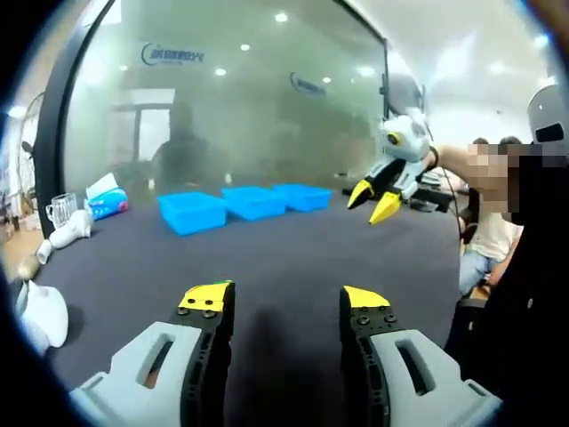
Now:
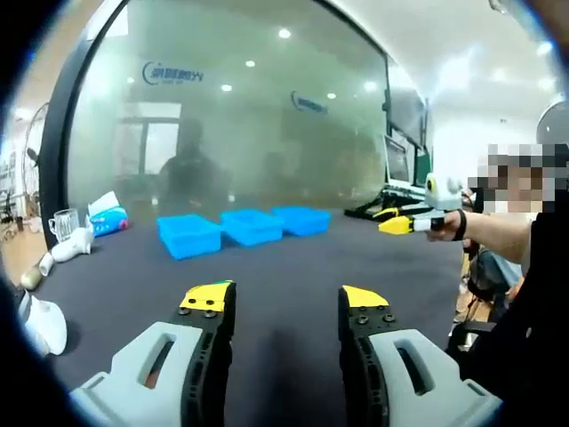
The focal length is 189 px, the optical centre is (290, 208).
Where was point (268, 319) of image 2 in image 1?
[279, 288]
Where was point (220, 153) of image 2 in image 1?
[219, 133]
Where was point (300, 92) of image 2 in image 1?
[299, 73]
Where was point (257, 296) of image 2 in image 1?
[265, 267]
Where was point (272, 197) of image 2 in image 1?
[271, 177]
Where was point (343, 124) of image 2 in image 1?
[340, 106]
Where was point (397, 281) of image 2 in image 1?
[400, 253]
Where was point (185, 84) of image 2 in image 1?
[184, 65]
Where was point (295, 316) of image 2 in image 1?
[306, 284]
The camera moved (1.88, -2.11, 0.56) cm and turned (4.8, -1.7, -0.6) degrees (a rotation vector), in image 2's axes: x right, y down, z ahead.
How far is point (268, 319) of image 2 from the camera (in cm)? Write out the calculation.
Same point in image 1: (279, 288)
Lens distortion: too large to triangulate
Depth ≈ 20.2 cm
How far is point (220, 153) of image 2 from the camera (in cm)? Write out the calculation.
Same point in image 1: (219, 133)
Lens distortion: too large to triangulate
Depth ≈ 61.8 cm
